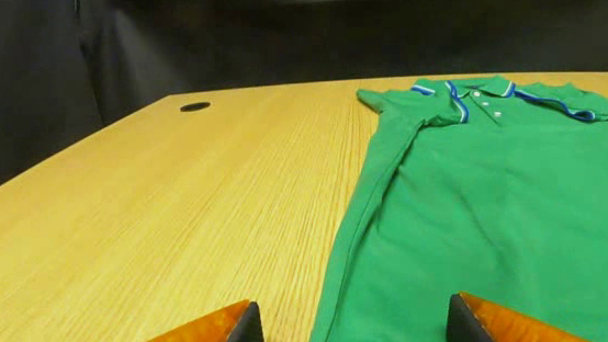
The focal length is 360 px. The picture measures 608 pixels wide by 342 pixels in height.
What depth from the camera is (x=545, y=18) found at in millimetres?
528

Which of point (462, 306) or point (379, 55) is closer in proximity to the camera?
point (462, 306)

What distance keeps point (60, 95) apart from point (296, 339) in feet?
2.832

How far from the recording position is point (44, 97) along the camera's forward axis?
0.659 meters

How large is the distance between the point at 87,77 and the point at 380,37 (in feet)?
2.421

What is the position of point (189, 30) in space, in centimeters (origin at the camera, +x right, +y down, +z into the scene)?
(-26.0, -33.7, 68.2)

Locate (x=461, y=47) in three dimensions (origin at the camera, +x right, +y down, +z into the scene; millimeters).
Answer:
(310, -273, 604)

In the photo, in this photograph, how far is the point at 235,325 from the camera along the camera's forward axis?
11.9 centimetres

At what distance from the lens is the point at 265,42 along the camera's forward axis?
0.671m

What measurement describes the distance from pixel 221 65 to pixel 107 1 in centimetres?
36.1

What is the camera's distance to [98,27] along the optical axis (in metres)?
0.697

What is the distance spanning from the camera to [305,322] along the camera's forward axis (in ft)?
0.541

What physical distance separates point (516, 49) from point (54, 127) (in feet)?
3.525

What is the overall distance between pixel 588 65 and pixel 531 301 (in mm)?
746

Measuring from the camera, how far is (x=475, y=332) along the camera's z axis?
0.337ft

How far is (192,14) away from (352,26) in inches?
13.70

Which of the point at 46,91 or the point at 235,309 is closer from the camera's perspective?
the point at 235,309

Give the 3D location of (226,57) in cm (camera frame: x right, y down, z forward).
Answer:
(-17.1, -27.0, 70.5)

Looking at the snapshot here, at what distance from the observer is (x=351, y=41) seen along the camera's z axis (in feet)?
2.094

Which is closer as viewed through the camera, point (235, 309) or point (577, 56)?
point (235, 309)

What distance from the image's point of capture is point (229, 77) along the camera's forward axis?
73.1 centimetres
